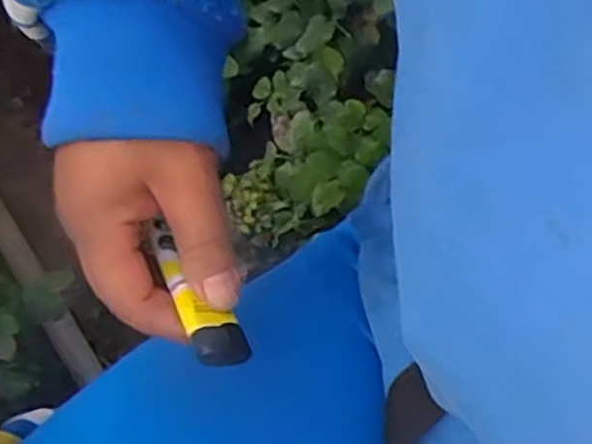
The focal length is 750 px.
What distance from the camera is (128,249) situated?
0.285 m

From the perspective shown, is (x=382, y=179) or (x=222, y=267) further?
(x=382, y=179)

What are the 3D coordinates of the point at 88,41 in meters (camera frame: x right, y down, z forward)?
(-0.076, -0.066, 0.275)

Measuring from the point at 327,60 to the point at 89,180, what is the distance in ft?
1.402

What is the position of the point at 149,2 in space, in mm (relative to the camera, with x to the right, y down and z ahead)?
(-53, -79, 268)

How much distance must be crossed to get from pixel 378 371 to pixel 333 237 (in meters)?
0.103

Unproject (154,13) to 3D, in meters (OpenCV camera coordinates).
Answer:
(-0.052, -0.076, 0.272)

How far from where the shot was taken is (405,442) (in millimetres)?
331

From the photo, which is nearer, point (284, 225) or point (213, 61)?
point (213, 61)

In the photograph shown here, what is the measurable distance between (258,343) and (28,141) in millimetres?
638

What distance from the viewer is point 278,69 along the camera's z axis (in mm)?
729

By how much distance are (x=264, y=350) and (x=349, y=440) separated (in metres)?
0.063

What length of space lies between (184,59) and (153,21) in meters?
0.022

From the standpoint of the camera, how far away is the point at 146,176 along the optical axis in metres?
0.275

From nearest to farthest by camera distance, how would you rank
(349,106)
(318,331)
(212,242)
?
1. (212,242)
2. (318,331)
3. (349,106)

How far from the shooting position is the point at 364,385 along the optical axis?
38.2cm

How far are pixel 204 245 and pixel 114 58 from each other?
7.9cm

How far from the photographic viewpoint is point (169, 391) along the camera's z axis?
0.378 metres

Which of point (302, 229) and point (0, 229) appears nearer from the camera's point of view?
point (302, 229)

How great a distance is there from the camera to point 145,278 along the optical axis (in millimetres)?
291

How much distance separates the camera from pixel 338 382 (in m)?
0.381

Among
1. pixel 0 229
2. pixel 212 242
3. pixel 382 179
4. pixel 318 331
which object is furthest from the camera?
pixel 0 229

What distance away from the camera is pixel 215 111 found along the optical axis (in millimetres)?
313
